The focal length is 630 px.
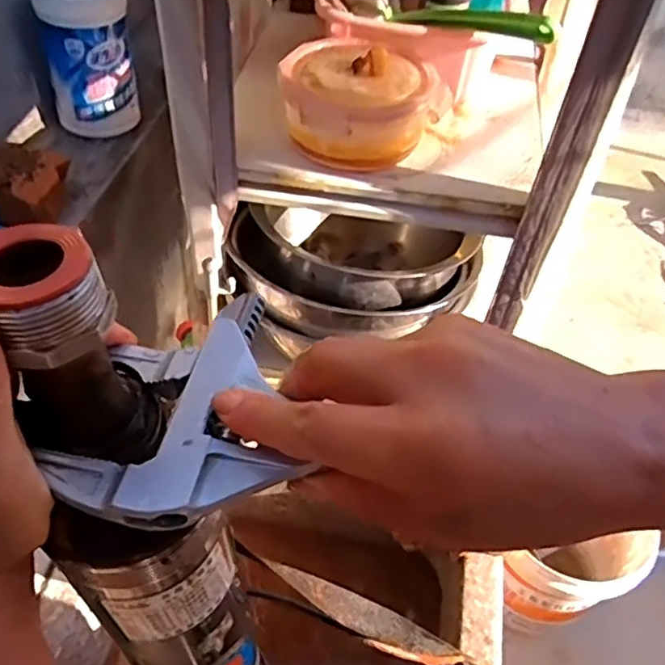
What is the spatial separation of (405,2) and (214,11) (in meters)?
0.248

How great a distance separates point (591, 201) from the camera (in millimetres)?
2322

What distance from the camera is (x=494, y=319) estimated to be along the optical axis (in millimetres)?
661

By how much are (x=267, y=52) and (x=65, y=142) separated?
0.263 meters

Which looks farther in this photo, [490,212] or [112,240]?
[112,240]

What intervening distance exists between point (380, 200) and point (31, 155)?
36.4 centimetres

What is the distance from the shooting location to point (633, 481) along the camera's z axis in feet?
0.630

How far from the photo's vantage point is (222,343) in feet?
0.847

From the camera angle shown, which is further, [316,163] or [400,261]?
[400,261]

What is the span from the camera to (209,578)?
295 millimetres

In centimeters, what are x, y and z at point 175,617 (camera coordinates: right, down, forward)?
(-7.7, 14.0, 29.3)

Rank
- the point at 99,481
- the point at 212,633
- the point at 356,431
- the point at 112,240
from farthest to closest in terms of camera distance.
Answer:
1. the point at 112,240
2. the point at 212,633
3. the point at 99,481
4. the point at 356,431

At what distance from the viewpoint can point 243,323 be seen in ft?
0.879

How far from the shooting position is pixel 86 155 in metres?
0.754

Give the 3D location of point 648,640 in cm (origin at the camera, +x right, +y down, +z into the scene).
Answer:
(70.3, 68.7, 136.1)

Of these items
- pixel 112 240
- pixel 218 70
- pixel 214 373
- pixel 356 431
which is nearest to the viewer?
pixel 356 431

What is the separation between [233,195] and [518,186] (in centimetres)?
26.5

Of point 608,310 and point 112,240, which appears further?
point 608,310

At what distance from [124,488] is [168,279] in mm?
738

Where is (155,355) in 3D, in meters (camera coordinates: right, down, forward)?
(-0.073, 0.010, 0.256)

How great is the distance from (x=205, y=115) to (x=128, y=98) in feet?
0.925

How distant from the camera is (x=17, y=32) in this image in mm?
729

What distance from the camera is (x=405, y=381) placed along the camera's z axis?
0.629ft
